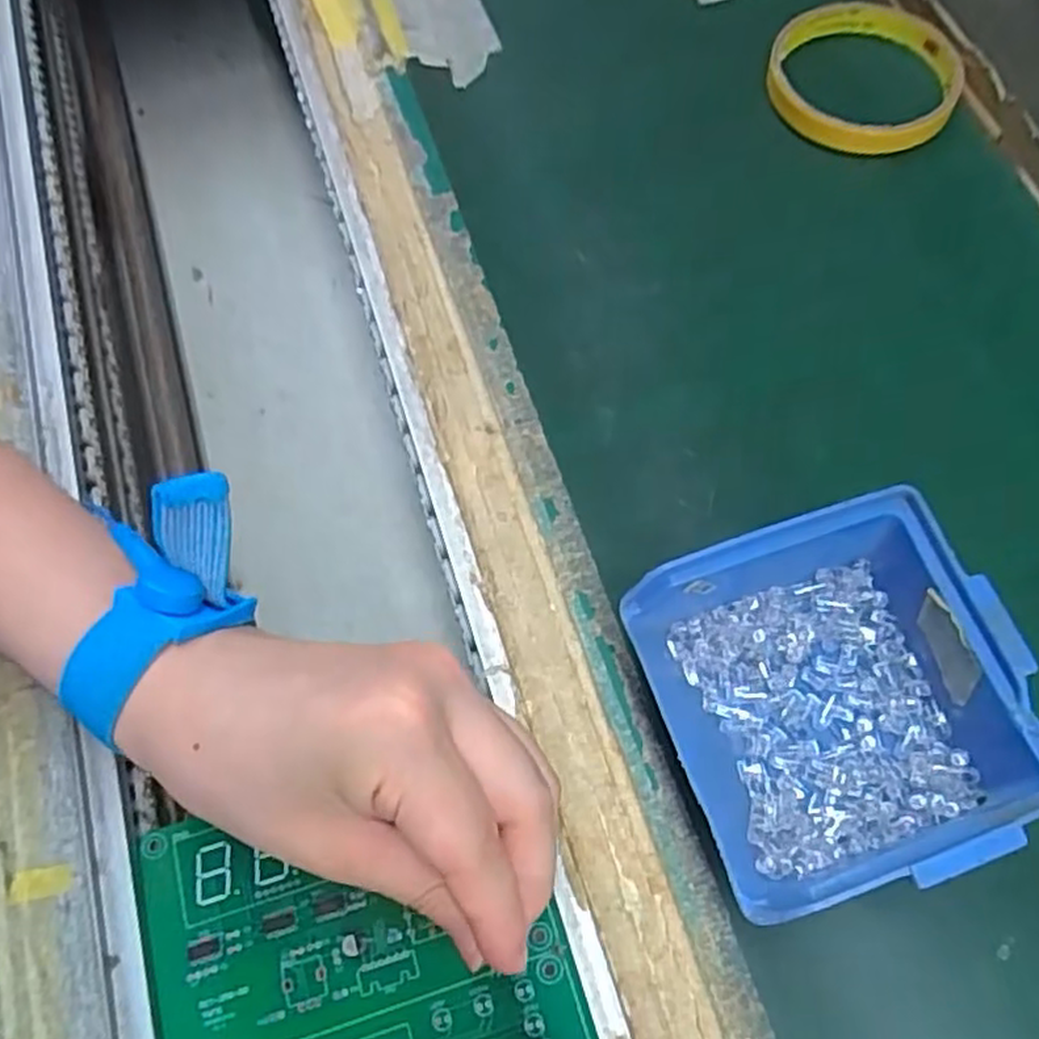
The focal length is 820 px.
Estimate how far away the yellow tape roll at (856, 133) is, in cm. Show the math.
Endpoints: (766, 82), (966, 82)
True size ≈ 9.0 cm
Size in the image = 966 - 766 = 200 px
Distance = focal length × true size / size in the image = 820 × 9.0 / 200 = 36.9 cm
